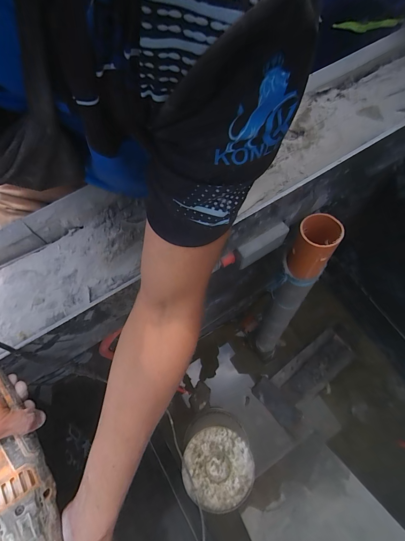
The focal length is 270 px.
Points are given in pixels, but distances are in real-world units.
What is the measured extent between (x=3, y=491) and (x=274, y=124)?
16.22 inches

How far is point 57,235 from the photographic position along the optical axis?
1.694 feet

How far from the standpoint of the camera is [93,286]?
0.467 m

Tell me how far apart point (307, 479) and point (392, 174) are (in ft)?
3.865

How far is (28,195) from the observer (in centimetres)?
52.9

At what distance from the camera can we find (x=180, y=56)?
149 mm

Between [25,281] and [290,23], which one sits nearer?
[290,23]

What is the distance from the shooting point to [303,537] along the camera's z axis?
0.964 m

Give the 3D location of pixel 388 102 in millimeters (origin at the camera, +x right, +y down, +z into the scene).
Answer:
(419, -377, 609)

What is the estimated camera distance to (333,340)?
1.310 m

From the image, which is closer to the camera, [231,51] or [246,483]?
[231,51]

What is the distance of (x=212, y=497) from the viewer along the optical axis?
0.930 metres

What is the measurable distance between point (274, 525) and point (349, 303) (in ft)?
3.281

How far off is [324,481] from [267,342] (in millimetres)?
555

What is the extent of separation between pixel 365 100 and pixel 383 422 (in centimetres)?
124.7

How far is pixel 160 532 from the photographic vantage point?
0.806m

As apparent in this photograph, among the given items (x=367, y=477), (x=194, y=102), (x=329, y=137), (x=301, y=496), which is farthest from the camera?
(x=367, y=477)

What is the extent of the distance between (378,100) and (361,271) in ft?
2.427

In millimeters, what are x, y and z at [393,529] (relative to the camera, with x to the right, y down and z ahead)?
(599, 811, 849)

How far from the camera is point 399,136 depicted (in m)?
0.615

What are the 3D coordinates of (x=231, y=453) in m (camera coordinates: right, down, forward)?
(0.105, 0.660, 0.978)

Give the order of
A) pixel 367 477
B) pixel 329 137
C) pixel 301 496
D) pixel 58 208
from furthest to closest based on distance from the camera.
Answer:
pixel 367 477 → pixel 301 496 → pixel 329 137 → pixel 58 208

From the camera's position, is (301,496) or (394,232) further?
(301,496)
